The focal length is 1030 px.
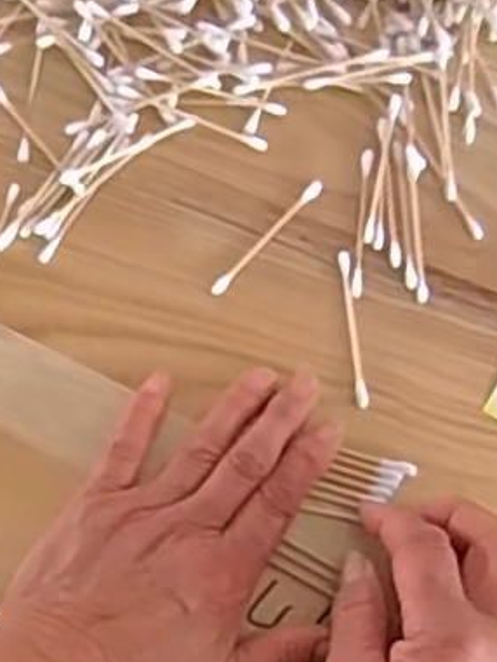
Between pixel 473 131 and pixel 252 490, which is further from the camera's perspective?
pixel 473 131

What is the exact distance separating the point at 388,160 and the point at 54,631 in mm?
257

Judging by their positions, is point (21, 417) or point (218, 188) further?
point (218, 188)

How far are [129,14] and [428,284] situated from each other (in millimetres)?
184

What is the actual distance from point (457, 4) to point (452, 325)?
0.152 meters

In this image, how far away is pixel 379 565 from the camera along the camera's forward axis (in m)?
0.399

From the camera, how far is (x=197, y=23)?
488 mm

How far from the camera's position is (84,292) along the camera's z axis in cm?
45.3

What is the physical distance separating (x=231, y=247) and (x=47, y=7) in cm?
14.5

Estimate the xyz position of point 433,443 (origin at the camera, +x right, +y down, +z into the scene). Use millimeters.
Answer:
(78, 49, 443)

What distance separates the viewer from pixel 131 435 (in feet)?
1.376

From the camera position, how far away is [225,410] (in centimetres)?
42.6

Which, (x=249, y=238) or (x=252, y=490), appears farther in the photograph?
(x=249, y=238)

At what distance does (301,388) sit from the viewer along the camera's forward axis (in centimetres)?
43.8

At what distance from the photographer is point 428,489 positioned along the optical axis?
43.5 centimetres

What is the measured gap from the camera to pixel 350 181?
1.575 feet

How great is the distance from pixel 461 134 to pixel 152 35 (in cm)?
14.9

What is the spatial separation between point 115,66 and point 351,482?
218 mm

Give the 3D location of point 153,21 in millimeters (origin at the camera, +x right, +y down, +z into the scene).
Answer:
(-44, -140, 490)

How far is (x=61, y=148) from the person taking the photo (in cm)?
47.4

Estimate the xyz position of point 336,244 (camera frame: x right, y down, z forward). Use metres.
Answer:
(0.039, -0.038, 0.471)
